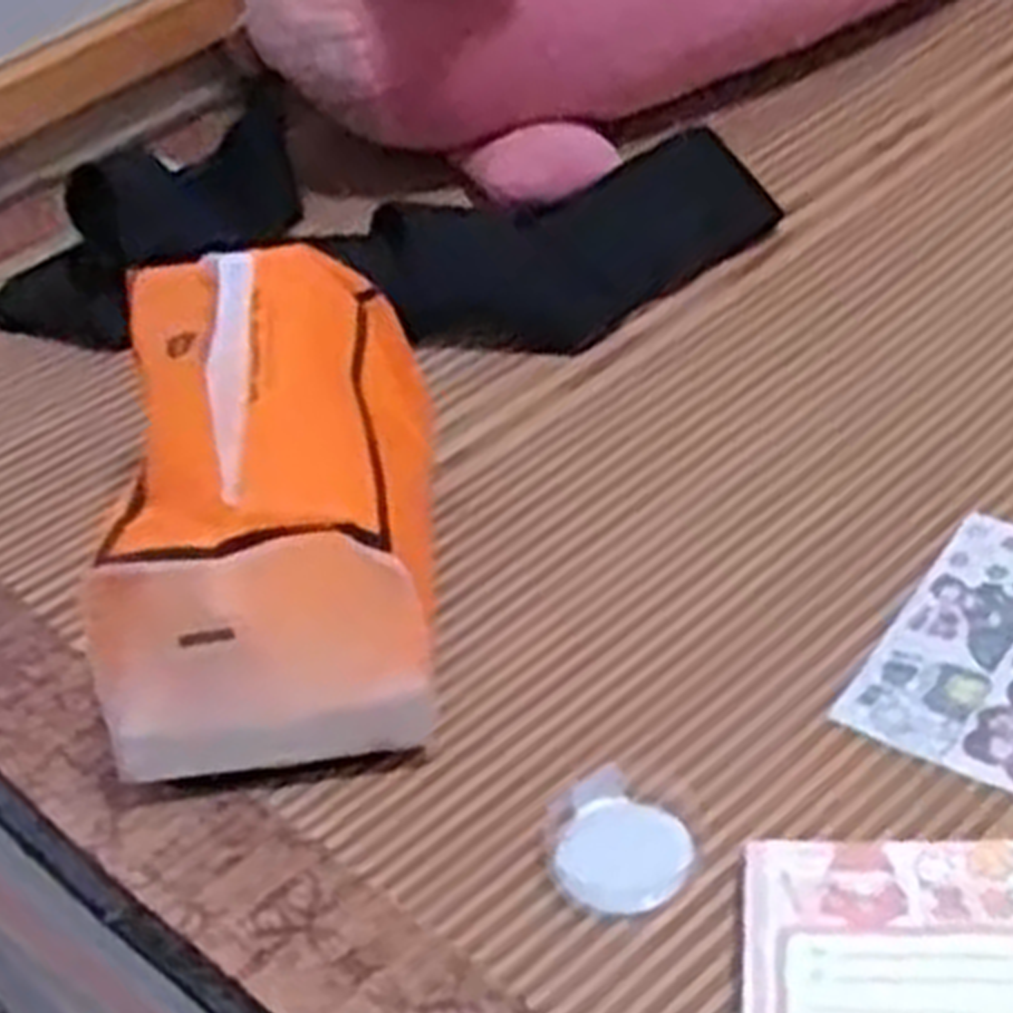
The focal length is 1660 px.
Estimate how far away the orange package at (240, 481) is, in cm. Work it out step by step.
Edges: (253, 249), (267, 771)
Real size ≈ 15.3 cm
Apparent size = √((267 - 253)² + (771 - 249)²) = 522 px
Distance = focal length · real size / apparent size = 1660 · 15.3 / 522 = 48.7 cm
